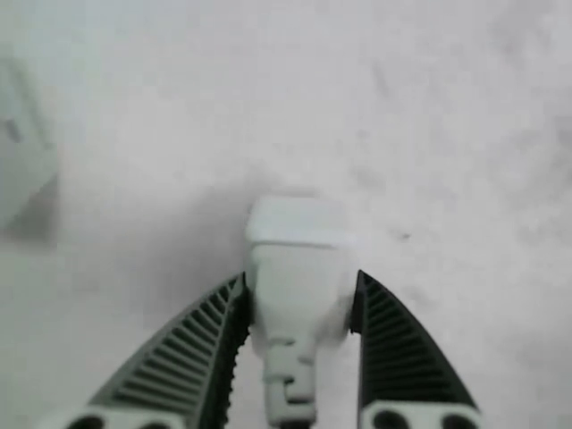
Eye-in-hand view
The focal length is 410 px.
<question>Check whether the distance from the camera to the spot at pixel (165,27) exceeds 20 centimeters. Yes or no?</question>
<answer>no</answer>
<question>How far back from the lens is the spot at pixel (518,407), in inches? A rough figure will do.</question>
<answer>It's roughly 7 inches from the lens.</answer>
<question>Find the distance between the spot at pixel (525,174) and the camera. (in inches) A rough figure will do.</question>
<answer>The depth is 5 inches.</answer>
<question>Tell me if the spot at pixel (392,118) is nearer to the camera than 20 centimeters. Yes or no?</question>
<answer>yes</answer>
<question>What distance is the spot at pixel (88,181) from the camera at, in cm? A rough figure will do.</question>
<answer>Somewhere near 13 centimeters.</answer>
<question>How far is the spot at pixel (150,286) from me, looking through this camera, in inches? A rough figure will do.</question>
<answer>The depth is 6 inches.</answer>
